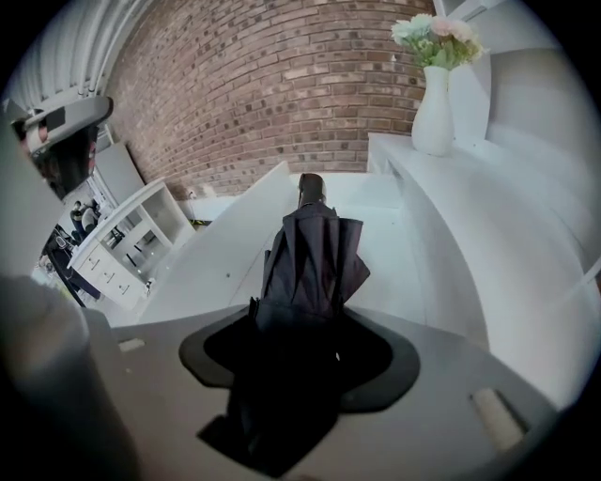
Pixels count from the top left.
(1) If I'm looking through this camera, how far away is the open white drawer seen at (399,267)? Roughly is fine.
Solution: around 0.19 m
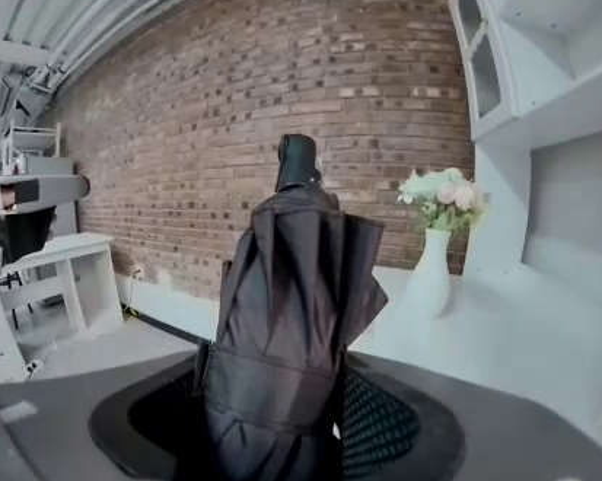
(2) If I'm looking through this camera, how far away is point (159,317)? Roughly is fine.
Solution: around 1.41 m
